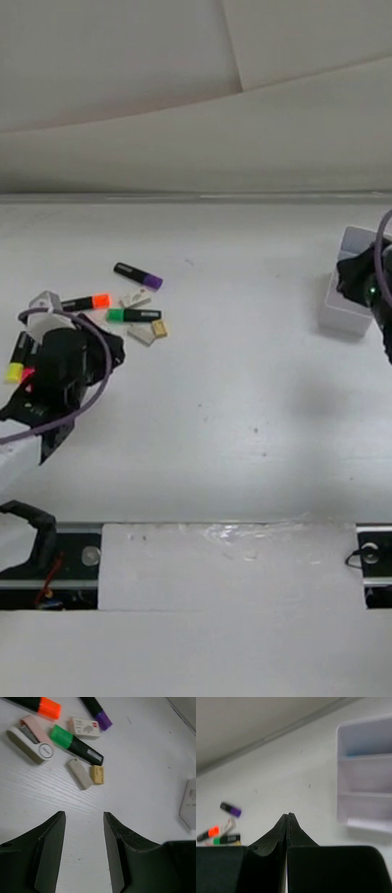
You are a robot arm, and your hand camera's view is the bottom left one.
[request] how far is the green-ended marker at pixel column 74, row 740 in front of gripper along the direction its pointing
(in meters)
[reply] 0.153 m.
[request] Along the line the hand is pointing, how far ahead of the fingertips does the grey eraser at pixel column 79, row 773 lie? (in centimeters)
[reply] 11.7 cm.
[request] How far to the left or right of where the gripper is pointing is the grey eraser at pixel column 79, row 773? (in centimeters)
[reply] Left: 1.1 cm.
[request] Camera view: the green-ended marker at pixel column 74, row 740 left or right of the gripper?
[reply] Left.
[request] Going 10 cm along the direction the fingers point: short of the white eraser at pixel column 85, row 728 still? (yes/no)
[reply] Yes.
